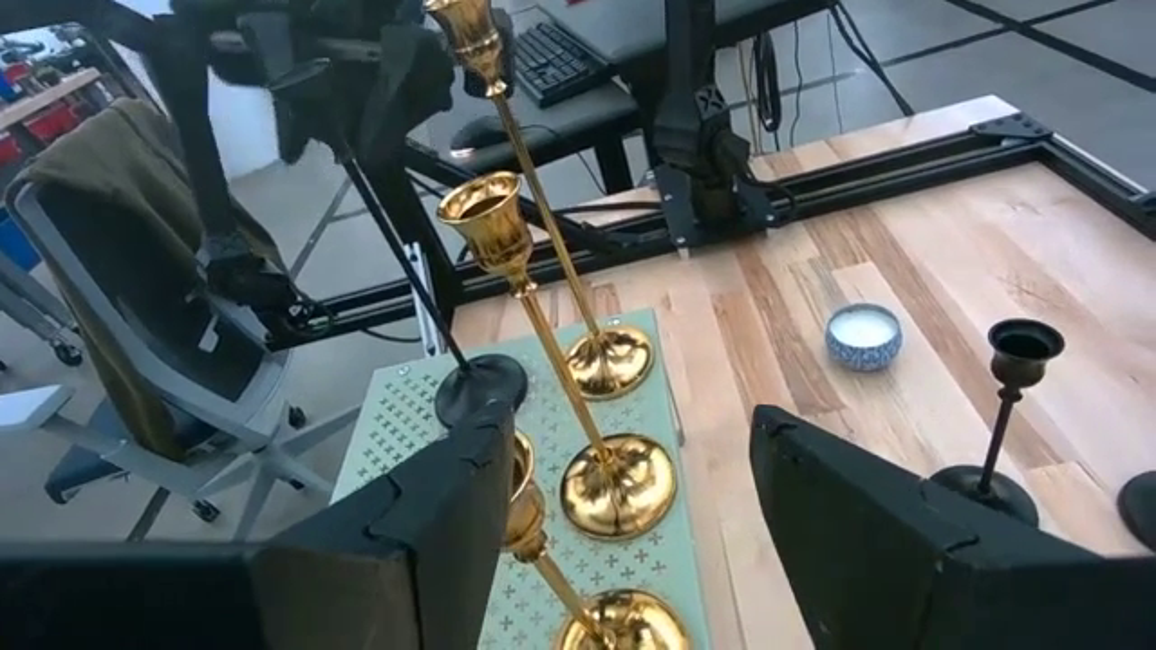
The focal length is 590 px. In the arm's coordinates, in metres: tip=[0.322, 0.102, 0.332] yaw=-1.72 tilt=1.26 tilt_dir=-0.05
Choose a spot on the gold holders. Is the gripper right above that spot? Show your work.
Gold holders: at (596, 479)
Where the gripper would land: below the picture
Error right in the picture: about -0.055 m
Error up in the picture: about 0.121 m
Picture right, in the arm's axes = (cos(yaw), sin(yaw)) = (cos(-1.72), sin(-1.72)) = (-0.149, -0.989)
Picture up, in the arm's axes = (-sin(yaw), cos(yaw)) = (0.989, -0.149)
Move = error right * picture right + error up * picture up = -0.055 * (-0.149, -0.989) + 0.121 * (0.989, -0.149) = (0.128, 0.036) m
New position = tip + move = (0.322, 0.102) + (0.128, 0.036) = (0.450, 0.138) m
Distance to move = sqrt(0.128^2 + 0.036^2) = 0.133 m
Lined up (within 0.02 m)? 0.133 >= 0.02, so no
